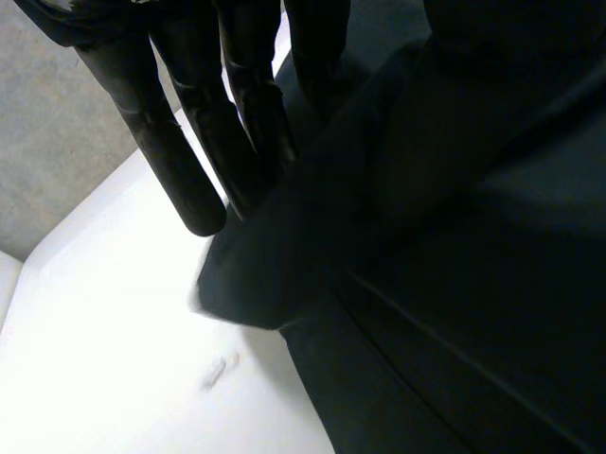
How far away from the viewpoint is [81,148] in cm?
62.9

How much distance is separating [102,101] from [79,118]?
0.05m

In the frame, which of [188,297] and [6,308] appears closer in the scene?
[188,297]

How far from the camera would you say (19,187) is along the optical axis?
61.0 centimetres

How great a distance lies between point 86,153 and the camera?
635 mm

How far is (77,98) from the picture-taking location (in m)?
0.60

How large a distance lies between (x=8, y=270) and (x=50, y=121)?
250 millimetres

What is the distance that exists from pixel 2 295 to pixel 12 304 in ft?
0.12

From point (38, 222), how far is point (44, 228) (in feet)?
0.04

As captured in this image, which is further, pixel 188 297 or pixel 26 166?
pixel 26 166

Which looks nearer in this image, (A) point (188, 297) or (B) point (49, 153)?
(A) point (188, 297)

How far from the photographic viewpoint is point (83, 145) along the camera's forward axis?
62.8cm

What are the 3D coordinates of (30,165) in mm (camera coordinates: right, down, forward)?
(-449, -107, 605)

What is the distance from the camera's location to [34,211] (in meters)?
0.63

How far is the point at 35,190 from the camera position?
0.62 m

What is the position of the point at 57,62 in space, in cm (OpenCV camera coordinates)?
(-38.1, -25.9, 57.0)

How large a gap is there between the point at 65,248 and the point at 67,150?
187 millimetres

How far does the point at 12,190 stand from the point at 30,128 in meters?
0.11

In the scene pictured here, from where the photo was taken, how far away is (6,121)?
570 mm

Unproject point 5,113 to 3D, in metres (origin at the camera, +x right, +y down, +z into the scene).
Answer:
(-0.458, -0.180, 0.565)

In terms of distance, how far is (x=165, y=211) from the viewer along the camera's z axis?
424mm
